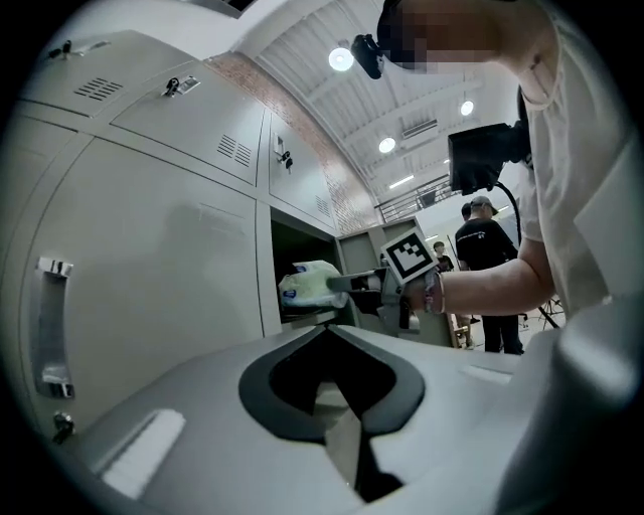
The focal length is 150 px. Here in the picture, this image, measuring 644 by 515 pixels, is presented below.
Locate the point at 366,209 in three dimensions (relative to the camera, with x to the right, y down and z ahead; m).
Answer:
(1.039, -1.082, 3.403)

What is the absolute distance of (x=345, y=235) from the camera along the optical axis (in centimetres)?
46.4

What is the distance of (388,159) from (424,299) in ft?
17.97

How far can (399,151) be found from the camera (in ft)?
12.89

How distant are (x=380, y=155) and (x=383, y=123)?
3.509 feet

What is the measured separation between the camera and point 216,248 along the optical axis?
0.16 metres

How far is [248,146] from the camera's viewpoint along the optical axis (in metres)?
0.26

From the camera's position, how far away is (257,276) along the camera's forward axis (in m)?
0.20

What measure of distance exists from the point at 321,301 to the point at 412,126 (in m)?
5.42

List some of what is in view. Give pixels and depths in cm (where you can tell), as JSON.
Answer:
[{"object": "packet", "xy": [311, 284], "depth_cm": 31.0}, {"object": "person", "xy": [491, 271]}]

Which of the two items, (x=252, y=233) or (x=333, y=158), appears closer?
(x=252, y=233)

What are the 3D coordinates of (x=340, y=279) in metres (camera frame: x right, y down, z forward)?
(0.033, 0.043, 0.273)

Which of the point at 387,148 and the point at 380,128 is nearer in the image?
the point at 380,128

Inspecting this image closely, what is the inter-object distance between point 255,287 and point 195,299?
0.08 meters

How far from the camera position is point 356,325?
38.6 centimetres

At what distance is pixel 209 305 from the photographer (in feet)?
0.45

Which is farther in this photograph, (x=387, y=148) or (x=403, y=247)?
(x=387, y=148)

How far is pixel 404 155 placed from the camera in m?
3.93
